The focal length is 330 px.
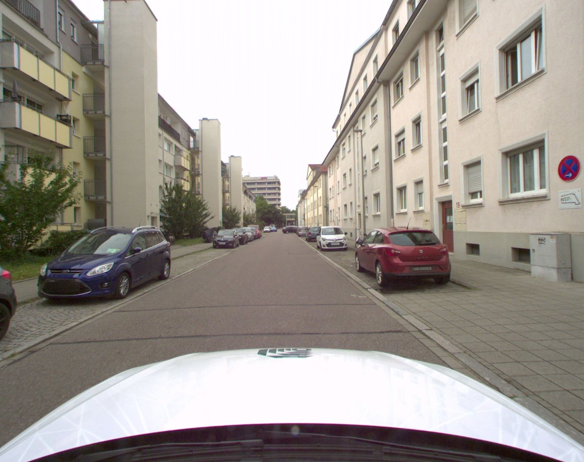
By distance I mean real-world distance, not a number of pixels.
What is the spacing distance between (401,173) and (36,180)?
1739 cm

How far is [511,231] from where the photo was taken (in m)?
9.68

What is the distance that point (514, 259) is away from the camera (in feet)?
31.8

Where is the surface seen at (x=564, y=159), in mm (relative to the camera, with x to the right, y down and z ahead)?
(6281, -1640, 7811)

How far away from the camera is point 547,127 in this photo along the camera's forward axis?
8.30 meters

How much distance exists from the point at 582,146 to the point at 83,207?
2383 cm

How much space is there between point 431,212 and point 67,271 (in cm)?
1376

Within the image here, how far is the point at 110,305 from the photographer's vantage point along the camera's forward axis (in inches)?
268

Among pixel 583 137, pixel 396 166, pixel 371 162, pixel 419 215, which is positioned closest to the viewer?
pixel 583 137

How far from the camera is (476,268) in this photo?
32.3ft

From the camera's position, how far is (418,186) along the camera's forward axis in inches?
656

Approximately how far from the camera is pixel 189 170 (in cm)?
4236

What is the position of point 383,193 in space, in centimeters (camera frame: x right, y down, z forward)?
(561, -230, 2052)

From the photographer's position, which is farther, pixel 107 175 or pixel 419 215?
pixel 107 175

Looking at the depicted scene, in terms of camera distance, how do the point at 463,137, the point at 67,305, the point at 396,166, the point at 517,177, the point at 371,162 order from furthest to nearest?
the point at 371,162
the point at 396,166
the point at 463,137
the point at 517,177
the point at 67,305

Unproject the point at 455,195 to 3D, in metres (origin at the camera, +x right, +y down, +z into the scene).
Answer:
(6.20, -1.32, 12.76)

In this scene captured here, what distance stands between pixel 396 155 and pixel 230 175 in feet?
175

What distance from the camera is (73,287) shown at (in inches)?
267

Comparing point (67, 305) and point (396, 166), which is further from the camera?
point (396, 166)

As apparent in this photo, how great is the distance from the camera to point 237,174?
68.8 m

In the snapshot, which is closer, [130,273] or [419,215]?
[130,273]

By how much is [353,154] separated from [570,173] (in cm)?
2186

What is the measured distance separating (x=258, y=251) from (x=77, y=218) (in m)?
11.7
